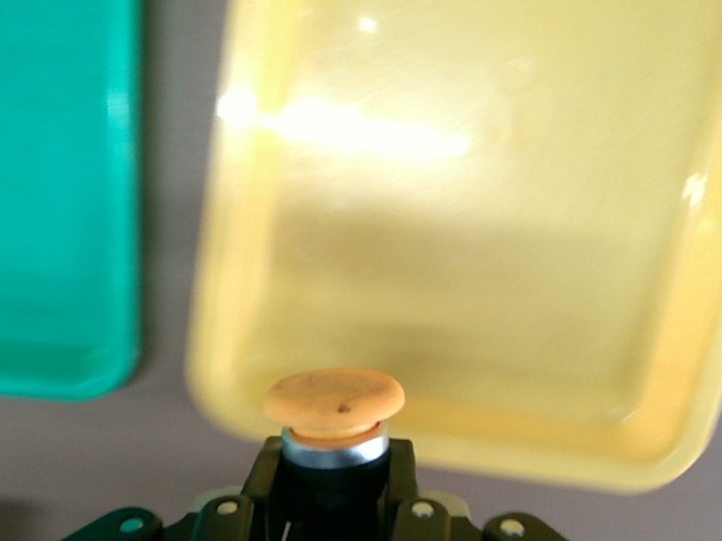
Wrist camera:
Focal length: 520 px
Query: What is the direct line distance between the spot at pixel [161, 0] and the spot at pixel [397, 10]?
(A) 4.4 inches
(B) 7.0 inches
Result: A
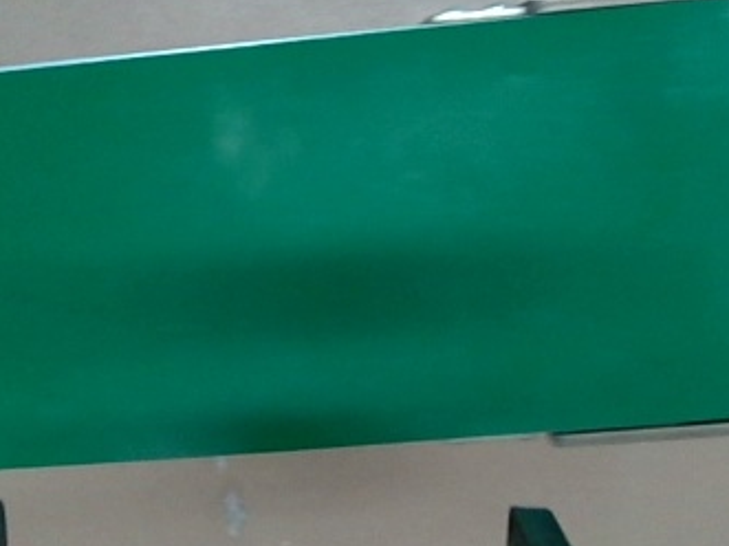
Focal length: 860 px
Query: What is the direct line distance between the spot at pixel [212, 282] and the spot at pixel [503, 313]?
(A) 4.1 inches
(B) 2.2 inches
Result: A
